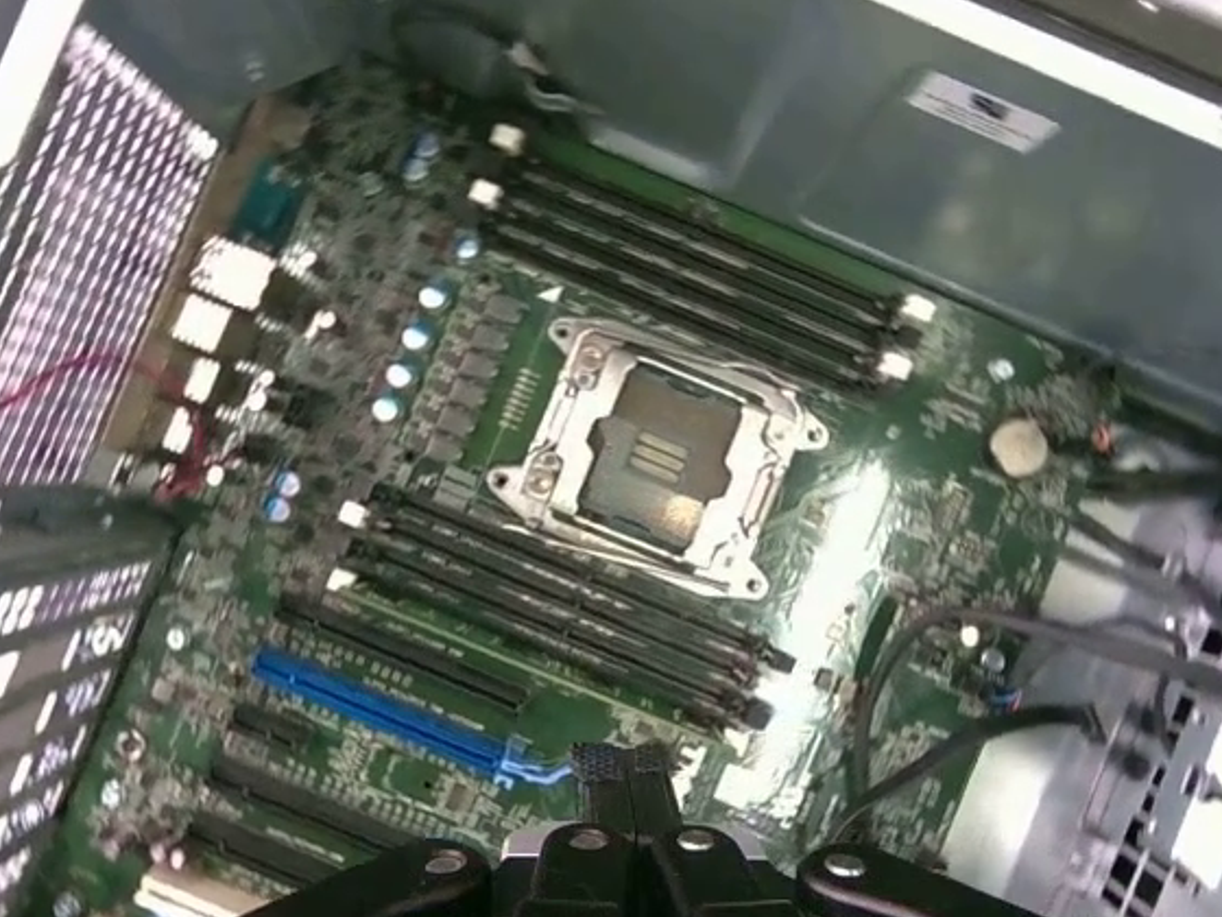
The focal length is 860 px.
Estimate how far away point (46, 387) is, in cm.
22.6
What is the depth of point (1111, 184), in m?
0.195
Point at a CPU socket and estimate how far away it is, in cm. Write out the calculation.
Position in the image: (662, 446)
Endpoints: (548, 410), (774, 502)
Size in pixels = √((774 - 548)² + (502 - 410)²) = 244 px
Real size ≈ 8.4 cm
Distance = focal length × real size / size in pixels = 860 × 8.4 / 244 = 29.6 cm
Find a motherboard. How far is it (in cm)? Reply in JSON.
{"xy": [598, 457], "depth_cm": 29.6}
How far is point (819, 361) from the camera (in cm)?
29.9
